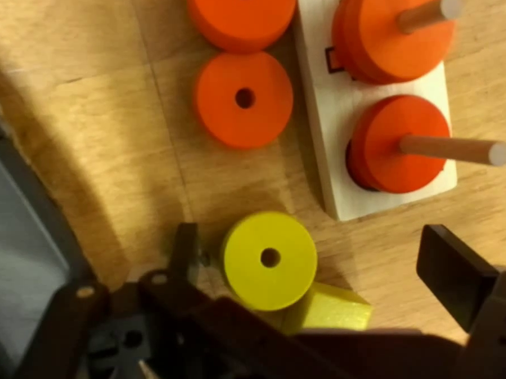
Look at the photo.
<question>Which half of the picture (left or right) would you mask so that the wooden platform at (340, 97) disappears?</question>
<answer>right</answer>
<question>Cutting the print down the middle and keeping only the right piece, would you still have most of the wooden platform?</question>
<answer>yes</answer>
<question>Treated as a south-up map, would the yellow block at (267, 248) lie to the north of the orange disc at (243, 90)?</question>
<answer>yes</answer>
